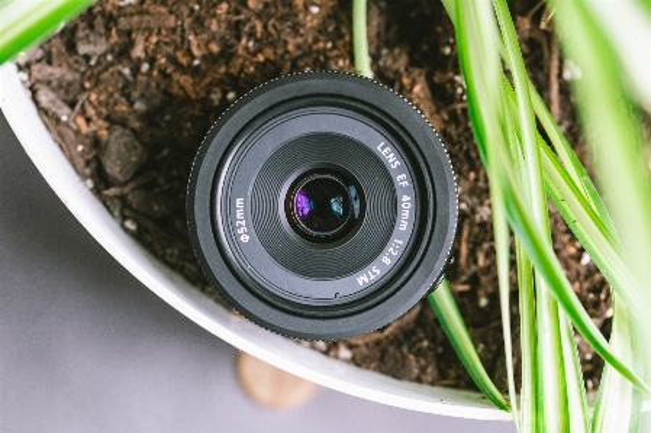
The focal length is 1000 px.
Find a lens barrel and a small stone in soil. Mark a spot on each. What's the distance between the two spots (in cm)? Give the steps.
Lens barrel: pixel (321, 206), depth ~ 26.9 cm
Small stone in soil: pixel (122, 155), depth ~ 27.9 cm
Difference in the image plane ~ 5.7 cm
Depth difference = 27.9 - 26.9 = 1.0 cm
Straight-line distance = sqrt(difference in the image plane**2 + depth difference**2) = sqrt(5.7**2 + 1.0**2) = 5.8 cm
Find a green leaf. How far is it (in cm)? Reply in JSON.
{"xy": [463, 342], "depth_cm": 26.9}
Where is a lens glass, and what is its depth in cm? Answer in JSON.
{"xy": [322, 206], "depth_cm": 26.9}
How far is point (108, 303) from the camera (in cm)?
30.7
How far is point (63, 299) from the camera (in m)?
0.31
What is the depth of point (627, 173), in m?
0.21
